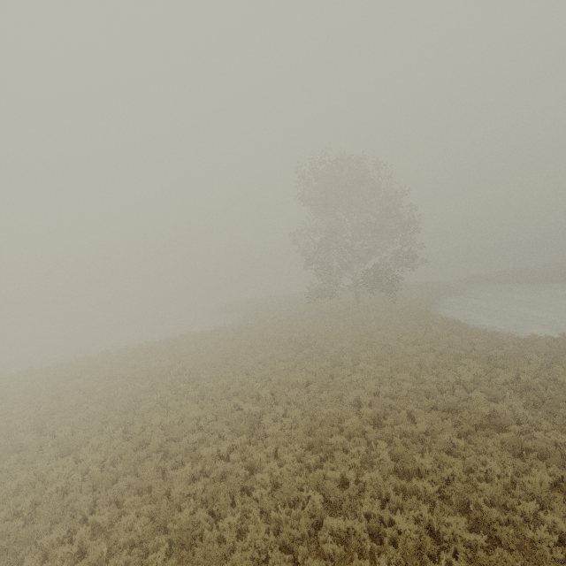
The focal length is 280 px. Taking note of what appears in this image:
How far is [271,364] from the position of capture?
60.8 ft

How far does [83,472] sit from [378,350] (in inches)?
644

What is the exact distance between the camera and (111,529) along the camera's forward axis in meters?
8.13

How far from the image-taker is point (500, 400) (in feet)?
40.2

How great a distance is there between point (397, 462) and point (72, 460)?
12.2m

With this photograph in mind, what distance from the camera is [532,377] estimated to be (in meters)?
13.3

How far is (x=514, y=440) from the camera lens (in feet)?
29.7

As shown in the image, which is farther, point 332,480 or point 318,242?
point 318,242

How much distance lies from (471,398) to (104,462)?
1475cm

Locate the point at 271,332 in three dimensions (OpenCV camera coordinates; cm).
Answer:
(-108, 450, 2550)

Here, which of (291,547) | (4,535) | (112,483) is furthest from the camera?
(112,483)

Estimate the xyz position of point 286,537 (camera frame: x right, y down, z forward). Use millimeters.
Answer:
(96, 6138, 6832)

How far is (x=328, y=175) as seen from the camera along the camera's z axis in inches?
1166

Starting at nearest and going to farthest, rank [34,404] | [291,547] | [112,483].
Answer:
[291,547] < [112,483] < [34,404]

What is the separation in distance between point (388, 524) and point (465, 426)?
16.8 ft

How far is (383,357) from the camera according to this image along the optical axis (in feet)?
57.2

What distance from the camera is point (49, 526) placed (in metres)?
8.19

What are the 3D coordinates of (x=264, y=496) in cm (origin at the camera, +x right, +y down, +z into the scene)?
(-52, 613, 812)

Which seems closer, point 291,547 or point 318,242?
point 291,547

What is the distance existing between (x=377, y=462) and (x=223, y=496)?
16.7ft

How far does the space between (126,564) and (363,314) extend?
84.1 feet

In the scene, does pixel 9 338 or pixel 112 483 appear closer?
pixel 112 483
